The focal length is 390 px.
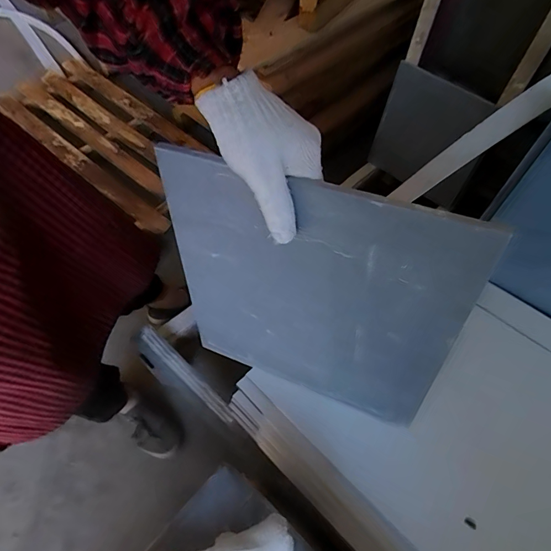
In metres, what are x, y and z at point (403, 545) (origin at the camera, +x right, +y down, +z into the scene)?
(0.140, 0.294, 0.403)

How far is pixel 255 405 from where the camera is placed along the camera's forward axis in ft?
1.689

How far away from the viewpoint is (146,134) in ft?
4.978

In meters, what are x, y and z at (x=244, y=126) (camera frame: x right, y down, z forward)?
(-0.023, -0.110, 0.294)

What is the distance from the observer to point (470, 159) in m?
0.545

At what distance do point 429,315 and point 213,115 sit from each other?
0.242m

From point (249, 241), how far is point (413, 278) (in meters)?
0.158

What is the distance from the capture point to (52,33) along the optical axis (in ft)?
6.332

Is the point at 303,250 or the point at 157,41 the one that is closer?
the point at 157,41

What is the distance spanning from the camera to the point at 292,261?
37.3cm

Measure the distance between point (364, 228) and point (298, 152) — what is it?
79mm

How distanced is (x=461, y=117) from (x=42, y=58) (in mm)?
1986

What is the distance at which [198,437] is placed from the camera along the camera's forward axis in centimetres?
92.6

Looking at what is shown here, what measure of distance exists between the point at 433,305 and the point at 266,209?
0.536 ft

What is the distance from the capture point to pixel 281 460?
18.94 inches

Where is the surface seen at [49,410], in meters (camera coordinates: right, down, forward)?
(-0.353, 0.213, 0.613)

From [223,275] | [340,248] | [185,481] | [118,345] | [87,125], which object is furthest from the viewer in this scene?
[87,125]

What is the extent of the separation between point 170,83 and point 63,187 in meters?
0.318

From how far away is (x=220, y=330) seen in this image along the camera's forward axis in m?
0.512

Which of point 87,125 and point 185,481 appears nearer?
point 185,481

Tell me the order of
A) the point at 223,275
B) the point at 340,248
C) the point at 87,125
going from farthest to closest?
the point at 87,125, the point at 223,275, the point at 340,248

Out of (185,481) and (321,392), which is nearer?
(321,392)

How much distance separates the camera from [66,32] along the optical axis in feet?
6.315
